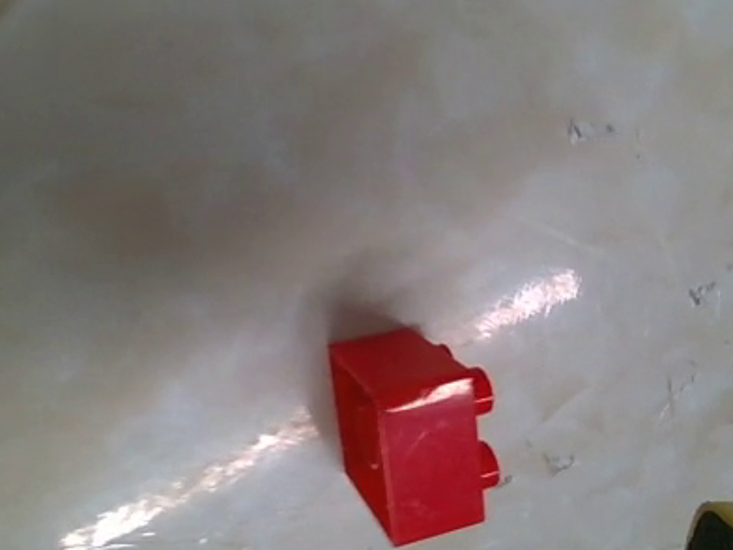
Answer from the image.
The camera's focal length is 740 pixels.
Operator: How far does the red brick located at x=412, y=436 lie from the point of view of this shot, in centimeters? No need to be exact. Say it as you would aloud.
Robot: fourteen centimetres
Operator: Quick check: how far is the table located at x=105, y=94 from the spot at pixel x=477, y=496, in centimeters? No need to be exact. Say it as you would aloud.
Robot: ten centimetres
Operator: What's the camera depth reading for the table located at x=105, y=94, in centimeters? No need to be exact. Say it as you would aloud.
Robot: fourteen centimetres
